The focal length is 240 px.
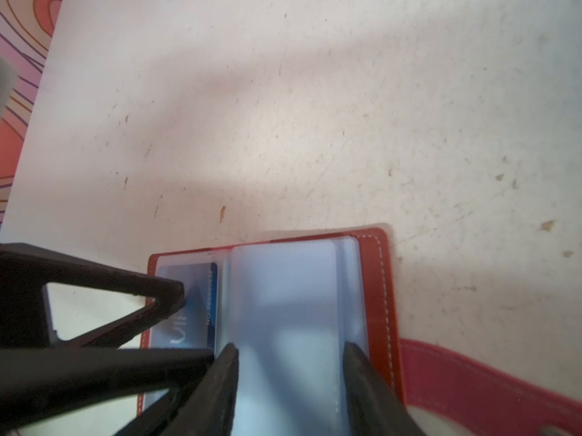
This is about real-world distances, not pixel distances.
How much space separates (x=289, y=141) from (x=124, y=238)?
0.159 m

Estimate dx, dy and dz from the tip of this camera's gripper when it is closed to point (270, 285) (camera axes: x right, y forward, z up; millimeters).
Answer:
(-7, 18, 21)

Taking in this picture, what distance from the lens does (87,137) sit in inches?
10.44

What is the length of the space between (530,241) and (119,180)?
0.274 meters

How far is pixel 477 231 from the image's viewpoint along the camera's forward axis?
90 mm

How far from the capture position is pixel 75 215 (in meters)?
0.247

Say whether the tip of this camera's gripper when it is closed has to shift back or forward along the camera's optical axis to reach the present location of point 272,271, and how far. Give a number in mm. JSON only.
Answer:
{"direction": "forward", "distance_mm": 18}

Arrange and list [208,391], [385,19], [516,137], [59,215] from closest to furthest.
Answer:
[208,391], [516,137], [385,19], [59,215]

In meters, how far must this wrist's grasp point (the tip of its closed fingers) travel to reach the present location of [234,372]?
0.019

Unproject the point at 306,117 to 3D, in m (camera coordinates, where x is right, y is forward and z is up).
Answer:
(0.008, 0.133, 0.051)

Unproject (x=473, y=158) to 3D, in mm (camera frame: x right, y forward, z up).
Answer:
(70, 94, 21)

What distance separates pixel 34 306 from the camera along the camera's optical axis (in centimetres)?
10.7

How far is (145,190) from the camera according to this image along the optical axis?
195 millimetres

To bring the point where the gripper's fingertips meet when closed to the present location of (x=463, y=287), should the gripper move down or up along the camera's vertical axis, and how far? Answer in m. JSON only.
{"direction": "up", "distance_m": 0.026}

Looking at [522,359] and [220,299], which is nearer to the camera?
[522,359]

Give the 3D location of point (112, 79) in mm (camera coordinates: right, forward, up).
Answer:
(-192, 259, 140)

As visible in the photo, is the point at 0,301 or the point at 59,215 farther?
the point at 59,215

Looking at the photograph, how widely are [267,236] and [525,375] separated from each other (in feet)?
0.358

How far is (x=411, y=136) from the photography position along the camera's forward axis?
106 millimetres

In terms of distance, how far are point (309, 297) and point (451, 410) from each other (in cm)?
6.0

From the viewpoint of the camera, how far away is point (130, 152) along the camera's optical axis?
21.6cm

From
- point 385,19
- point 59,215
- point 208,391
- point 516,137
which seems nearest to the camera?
point 208,391

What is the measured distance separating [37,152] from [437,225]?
489 millimetres

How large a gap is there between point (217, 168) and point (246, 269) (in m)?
0.073

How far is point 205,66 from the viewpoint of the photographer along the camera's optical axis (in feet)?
0.604

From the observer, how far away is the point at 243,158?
149 mm
